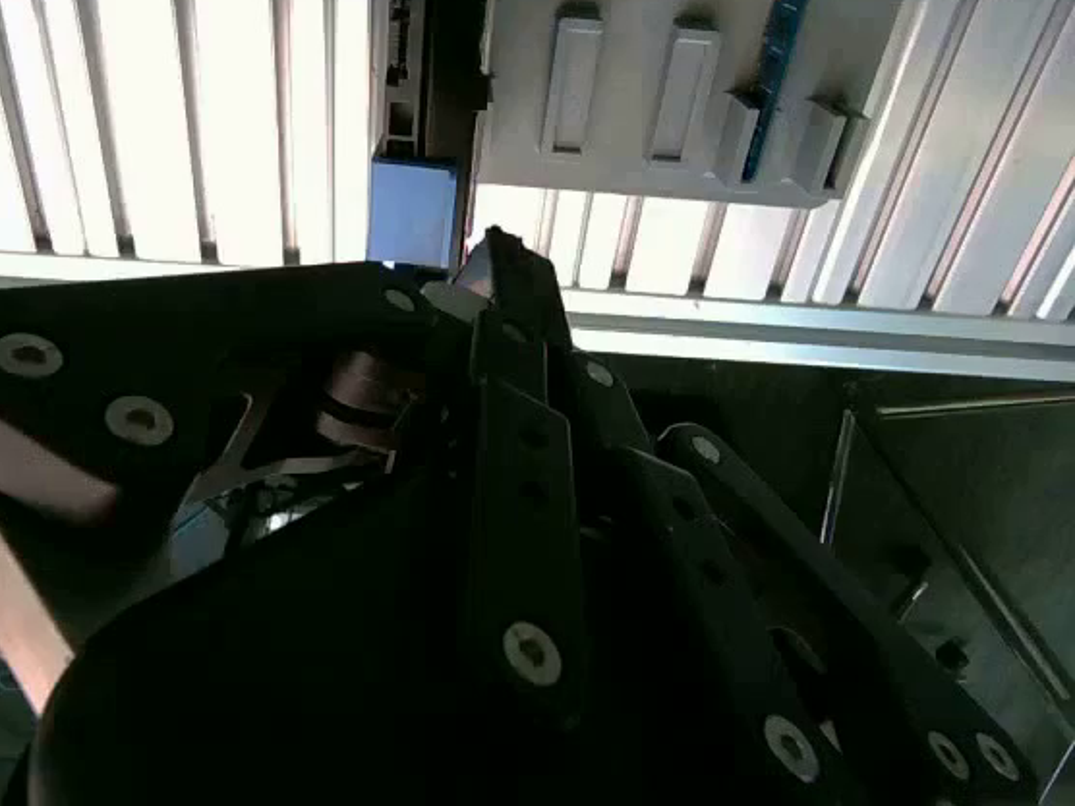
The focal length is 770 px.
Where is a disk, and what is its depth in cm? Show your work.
Position in the image: (414, 213)
Endpoints: (370, 210), (455, 215)
Apparent size = √((455 - 370)² + (215 - 210)²) = 85 px
Real size ≈ 2.1 cm
Distance from the camera = focal length × real size / apparent size = 770 × 2.1 / 85 = 19.0 cm
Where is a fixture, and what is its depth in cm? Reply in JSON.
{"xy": [669, 14], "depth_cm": 29.8}
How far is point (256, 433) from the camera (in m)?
0.102
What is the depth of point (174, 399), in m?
0.078
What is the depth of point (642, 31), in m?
0.302
